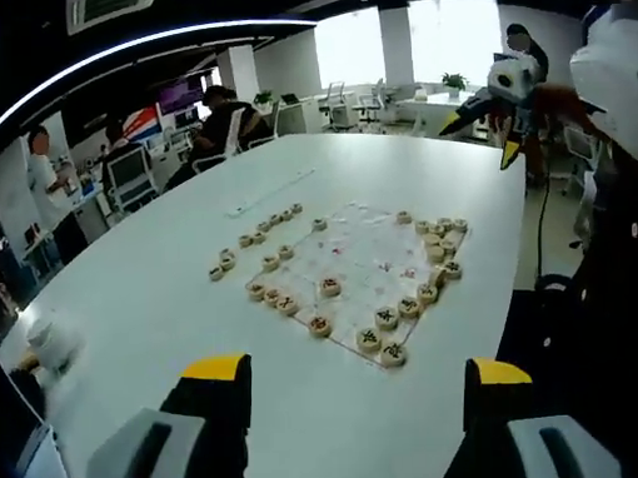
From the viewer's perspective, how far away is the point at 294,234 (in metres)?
0.496

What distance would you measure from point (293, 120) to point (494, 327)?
4.077 m

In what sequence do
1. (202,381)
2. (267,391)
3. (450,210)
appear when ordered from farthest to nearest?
(450,210), (267,391), (202,381)

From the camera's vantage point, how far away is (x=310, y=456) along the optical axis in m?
0.178

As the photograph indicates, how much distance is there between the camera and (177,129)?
2.754 metres

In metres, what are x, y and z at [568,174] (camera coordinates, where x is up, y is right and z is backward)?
(0.709, 2.633, -1.799)

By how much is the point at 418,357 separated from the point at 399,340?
0.098ft

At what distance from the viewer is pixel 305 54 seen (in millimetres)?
4566

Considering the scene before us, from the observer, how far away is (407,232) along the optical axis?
436 millimetres

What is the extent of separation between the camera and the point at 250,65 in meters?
4.859

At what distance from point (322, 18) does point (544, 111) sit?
5.425m

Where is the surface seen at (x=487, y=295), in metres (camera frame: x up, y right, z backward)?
(-0.074, 0.212, -0.281)

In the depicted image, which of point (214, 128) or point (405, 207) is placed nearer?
point (405, 207)

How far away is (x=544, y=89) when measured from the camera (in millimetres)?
277

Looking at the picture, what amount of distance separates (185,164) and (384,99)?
3571mm

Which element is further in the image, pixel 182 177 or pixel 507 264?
pixel 182 177

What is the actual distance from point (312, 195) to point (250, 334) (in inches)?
15.40

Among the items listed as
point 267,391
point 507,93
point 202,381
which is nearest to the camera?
point 202,381

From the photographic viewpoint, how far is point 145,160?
7.049ft

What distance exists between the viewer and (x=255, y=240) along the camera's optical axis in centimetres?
49.5

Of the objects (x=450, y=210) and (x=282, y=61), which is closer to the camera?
(x=450, y=210)

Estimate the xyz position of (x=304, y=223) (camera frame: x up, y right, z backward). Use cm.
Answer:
(3.1, -2.9, -52.3)

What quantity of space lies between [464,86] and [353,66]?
2.588m
